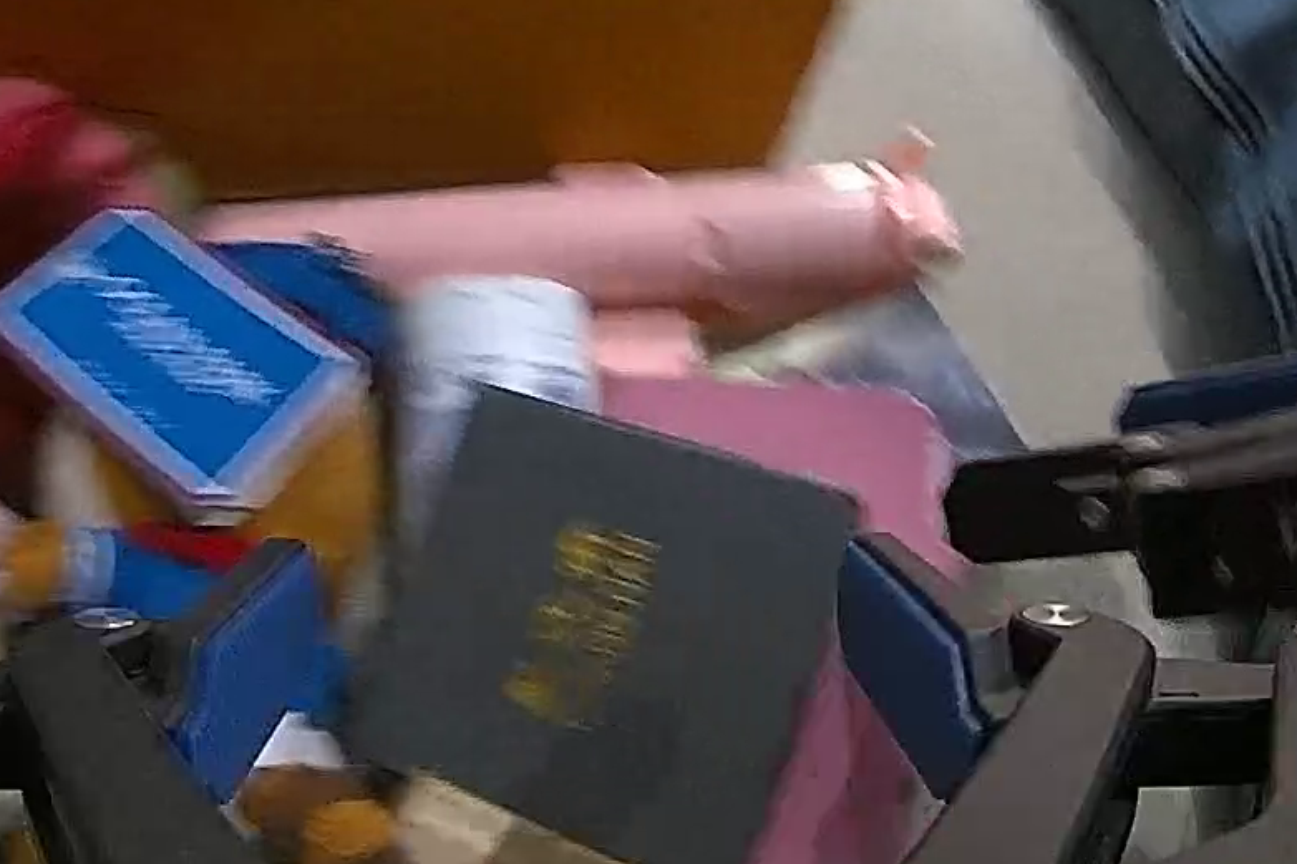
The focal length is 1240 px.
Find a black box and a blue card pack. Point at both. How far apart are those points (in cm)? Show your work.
Black box: at (602, 634), depth ≈ 20.0 cm
Blue card pack: at (170, 365), depth ≈ 20.3 cm
Difference in the image plane ≈ 8.7 cm
Depth difference = 20.3 - 20.0 = 0.3 cm
Total distance = √(difference in the image plane² + depth difference²) = √(8.7² + 0.3²) = 8.7 cm
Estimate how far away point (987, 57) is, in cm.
41.1
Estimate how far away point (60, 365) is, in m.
0.199
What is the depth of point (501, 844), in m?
0.182
